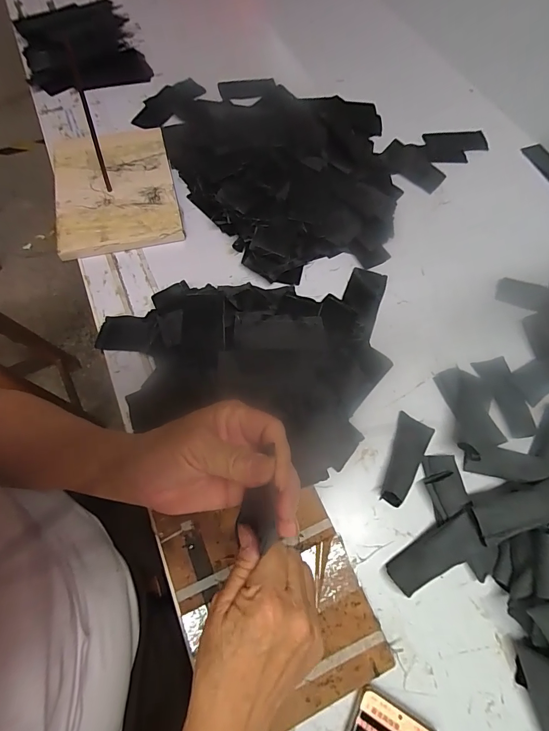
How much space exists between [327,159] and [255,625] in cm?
61.7

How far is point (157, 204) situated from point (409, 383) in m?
0.466

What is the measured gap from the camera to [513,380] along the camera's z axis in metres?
0.504

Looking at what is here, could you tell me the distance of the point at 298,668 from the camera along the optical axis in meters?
0.234

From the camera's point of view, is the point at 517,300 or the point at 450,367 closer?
the point at 450,367

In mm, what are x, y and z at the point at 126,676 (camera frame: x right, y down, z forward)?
(-146, 301, 365)

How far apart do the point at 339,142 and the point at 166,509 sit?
64.0cm

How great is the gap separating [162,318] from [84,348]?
0.973 meters

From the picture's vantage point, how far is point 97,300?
1.666 feet

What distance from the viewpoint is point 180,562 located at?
39.0cm

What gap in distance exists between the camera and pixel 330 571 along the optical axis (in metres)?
0.403

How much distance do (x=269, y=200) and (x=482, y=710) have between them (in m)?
0.619

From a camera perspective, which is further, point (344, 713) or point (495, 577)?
point (495, 577)

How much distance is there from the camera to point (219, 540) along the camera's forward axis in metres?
0.400

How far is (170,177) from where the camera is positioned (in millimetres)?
589

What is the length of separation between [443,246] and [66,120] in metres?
0.731

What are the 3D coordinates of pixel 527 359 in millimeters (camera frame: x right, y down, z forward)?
(343, -11, 525)

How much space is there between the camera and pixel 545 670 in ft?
1.194

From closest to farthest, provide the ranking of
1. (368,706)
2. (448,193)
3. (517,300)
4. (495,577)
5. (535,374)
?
1. (368,706)
2. (495,577)
3. (535,374)
4. (517,300)
5. (448,193)

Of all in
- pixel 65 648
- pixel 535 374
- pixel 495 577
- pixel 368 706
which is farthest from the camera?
pixel 535 374

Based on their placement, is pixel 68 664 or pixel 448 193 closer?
pixel 68 664

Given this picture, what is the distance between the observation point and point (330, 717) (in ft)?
1.201

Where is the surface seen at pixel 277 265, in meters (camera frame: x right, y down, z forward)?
(0.003, -0.148, 0.527)
